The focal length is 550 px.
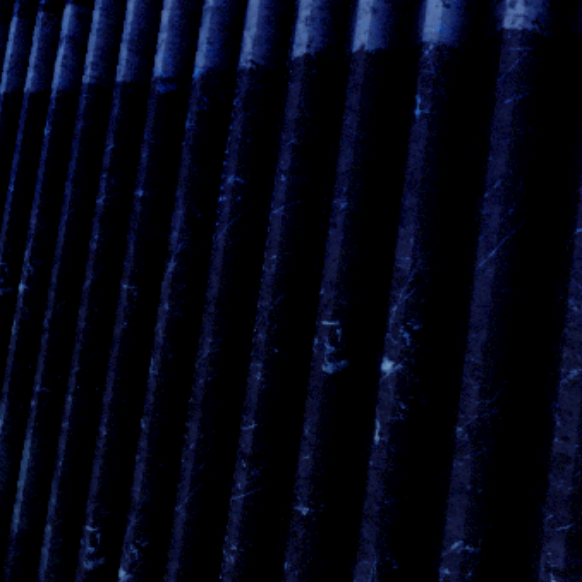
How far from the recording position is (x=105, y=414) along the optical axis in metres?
4.77

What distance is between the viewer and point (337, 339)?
3.59 metres

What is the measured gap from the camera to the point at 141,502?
4.49m

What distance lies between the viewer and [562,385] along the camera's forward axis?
2766 mm

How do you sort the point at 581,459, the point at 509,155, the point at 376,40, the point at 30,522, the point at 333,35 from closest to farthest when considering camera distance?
the point at 581,459, the point at 509,155, the point at 376,40, the point at 333,35, the point at 30,522

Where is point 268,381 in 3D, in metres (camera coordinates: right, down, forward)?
(-0.14, 0.61, 3.89)

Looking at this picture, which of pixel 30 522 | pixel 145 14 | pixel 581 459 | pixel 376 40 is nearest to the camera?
pixel 581 459

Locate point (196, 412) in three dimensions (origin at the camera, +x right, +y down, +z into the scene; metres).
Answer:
(-0.68, 0.88, 4.19)

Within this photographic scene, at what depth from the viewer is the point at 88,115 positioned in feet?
17.3

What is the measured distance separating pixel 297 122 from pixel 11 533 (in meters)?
4.57

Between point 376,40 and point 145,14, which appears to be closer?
point 376,40

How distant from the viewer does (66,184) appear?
5329 mm

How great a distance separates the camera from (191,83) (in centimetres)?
465

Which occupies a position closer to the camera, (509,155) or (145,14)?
(509,155)

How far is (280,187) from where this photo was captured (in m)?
3.86

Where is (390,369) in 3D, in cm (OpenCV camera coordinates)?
(61, 46, 332)

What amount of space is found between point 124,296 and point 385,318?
2403mm

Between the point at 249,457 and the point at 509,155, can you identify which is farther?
the point at 249,457

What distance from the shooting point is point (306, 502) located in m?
3.61

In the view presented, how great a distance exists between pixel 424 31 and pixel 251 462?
3.06 metres

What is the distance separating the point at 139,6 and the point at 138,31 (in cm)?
24

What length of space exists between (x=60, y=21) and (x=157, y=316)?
362 centimetres

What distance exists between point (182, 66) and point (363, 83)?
6.28ft
